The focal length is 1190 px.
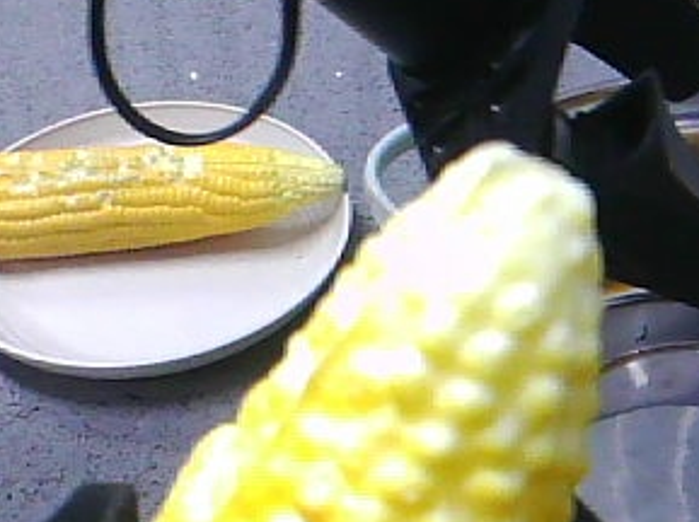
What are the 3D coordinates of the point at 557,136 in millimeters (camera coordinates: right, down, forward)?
(51, -30, 294)

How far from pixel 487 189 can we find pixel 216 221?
0.466 m

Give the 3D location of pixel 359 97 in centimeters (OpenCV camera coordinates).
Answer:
(0.6, -9.3, 68.1)

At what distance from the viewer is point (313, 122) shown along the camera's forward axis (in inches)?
26.09

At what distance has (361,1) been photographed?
286mm

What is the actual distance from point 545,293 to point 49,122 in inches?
24.18

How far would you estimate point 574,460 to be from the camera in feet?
0.297

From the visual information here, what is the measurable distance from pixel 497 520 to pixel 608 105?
0.239 metres

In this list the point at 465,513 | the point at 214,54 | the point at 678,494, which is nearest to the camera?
the point at 465,513

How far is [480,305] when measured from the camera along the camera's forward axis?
8.6 centimetres

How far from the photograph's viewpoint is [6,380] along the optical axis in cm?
51.4

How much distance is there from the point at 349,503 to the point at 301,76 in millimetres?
634

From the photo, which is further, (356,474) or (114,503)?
(114,503)

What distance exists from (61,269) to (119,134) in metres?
0.107

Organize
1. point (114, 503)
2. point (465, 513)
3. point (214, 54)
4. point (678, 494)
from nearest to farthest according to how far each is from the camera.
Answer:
point (465, 513) < point (114, 503) < point (678, 494) < point (214, 54)

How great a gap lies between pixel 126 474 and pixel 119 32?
0.366 m

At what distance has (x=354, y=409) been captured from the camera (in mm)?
86

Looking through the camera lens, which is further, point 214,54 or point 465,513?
point 214,54

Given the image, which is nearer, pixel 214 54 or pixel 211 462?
pixel 211 462

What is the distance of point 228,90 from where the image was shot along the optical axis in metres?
0.693

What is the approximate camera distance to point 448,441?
3.32 inches

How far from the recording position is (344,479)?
85mm

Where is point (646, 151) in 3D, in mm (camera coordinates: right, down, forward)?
(73, -27, 297)
